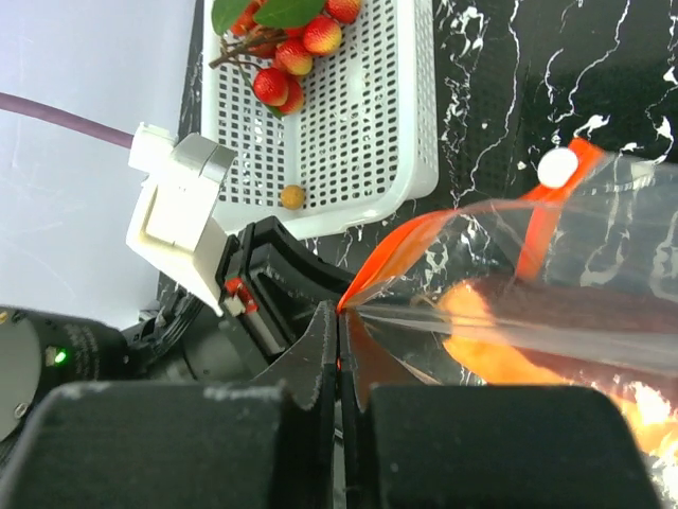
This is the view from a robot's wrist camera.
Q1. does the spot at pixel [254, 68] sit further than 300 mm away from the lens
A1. Yes

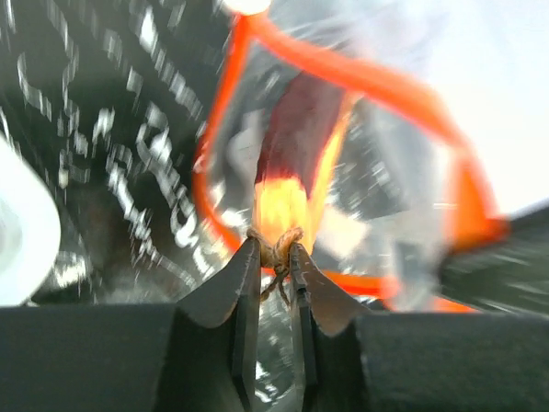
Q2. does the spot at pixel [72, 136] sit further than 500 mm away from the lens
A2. No

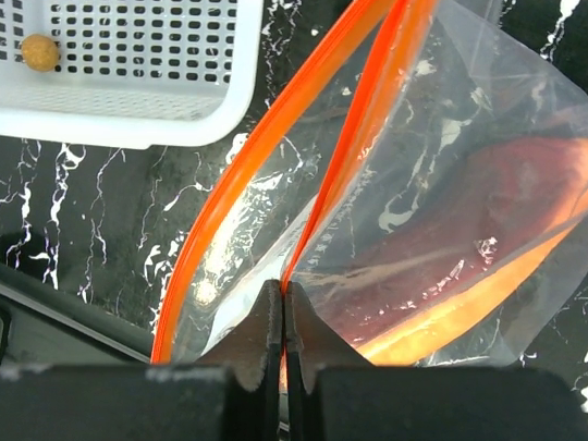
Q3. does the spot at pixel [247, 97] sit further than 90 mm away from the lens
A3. Yes

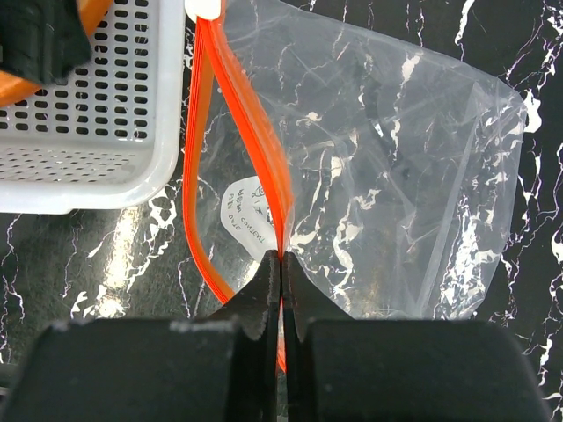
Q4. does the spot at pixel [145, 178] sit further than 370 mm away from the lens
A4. No

